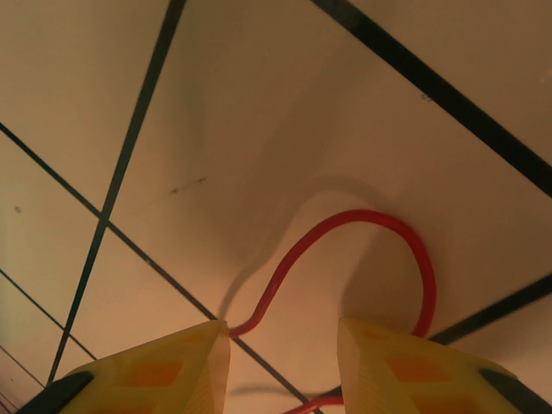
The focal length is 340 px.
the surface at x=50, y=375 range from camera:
225 millimeters
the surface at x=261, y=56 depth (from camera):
74 millimeters
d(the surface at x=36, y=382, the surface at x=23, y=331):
62 millimeters
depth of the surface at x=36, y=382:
245 millimeters
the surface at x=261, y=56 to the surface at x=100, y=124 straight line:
59 millimeters
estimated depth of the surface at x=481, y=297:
76 millimeters
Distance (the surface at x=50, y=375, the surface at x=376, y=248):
248 millimeters
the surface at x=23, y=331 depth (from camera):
210 millimeters
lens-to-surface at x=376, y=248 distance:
82 millimeters
